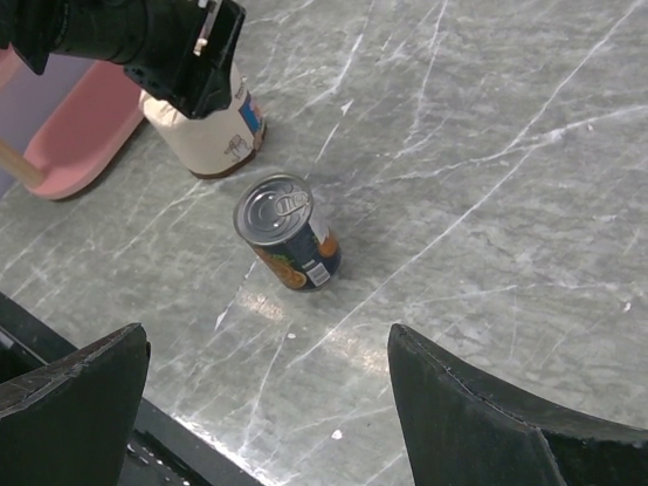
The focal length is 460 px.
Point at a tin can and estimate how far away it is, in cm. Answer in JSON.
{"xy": [280, 221], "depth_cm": 40.0}
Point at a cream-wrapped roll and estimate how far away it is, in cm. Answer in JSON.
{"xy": [215, 145], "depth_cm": 54.6}
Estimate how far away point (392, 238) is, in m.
0.472
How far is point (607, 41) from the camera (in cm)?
47.7
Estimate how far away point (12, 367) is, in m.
0.582
